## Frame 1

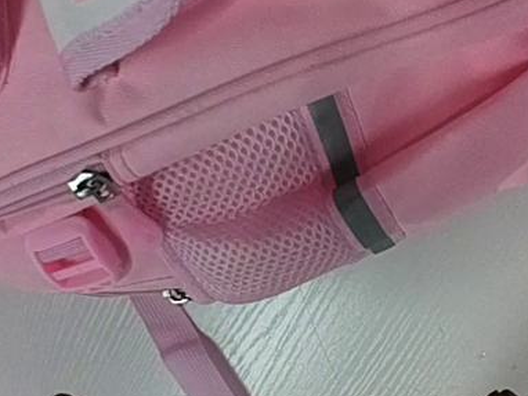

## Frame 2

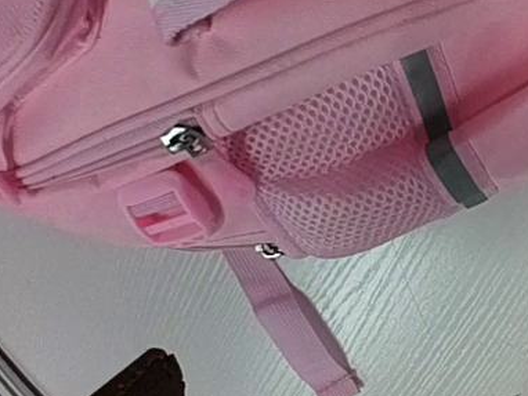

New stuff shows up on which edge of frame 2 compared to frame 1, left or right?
left
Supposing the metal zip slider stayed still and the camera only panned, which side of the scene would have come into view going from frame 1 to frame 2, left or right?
left
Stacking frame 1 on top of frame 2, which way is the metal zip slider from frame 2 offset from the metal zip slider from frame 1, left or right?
right
